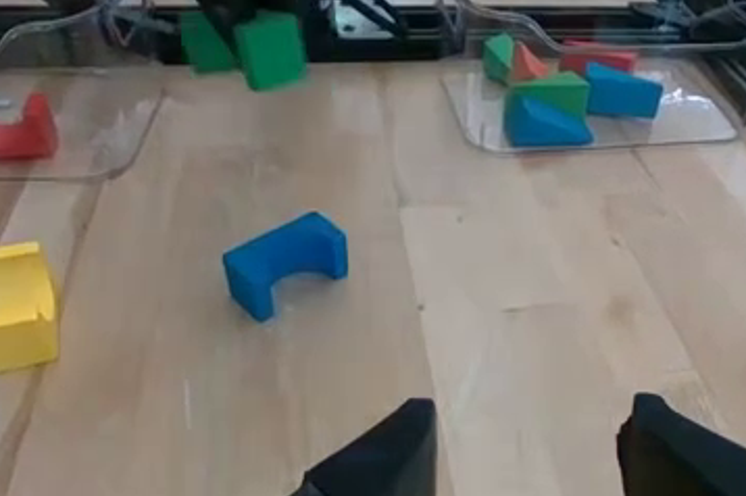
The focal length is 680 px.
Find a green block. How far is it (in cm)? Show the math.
Location: (271, 53)
Edge pixels: (262, 11), (280, 84)
Size in pixels = √((280 - 262)² + (84 - 11)²) = 75 px
Actual size ≈ 3.6 cm
Distance from the camera = focal length × actual size / size in pixels = 680 × 3.6 / 75 = 32.6 cm
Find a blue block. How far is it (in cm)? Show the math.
Location: (301, 249)
Edge pixels: (232, 293), (344, 237)
Size in pixels = √((344 - 232)² + (293 - 237)²) = 125 px
Actual size ≈ 6.6 cm
Distance from the camera = focal length × actual size / size in pixels = 680 × 6.6 / 125 = 35.9 cm
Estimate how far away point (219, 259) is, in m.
0.392
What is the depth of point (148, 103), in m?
0.504
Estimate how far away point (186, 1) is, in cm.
61.0
